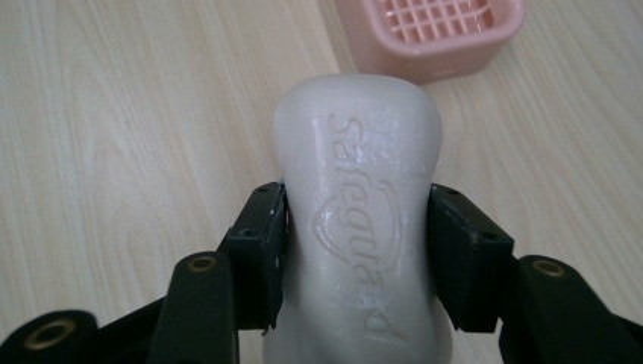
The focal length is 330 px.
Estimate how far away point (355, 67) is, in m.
0.19
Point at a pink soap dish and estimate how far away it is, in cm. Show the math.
Position in the image: (419, 31)
Opposite edges: (349, 41), (505, 41)
Size in pixels = 505 - 349 = 156 px
Actual size: about 7.9 cm
Depth = focal length * actual size / size in pixels = 330 * 7.9 / 156 = 16.7 cm
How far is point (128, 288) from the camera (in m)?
0.15
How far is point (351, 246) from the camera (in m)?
0.07
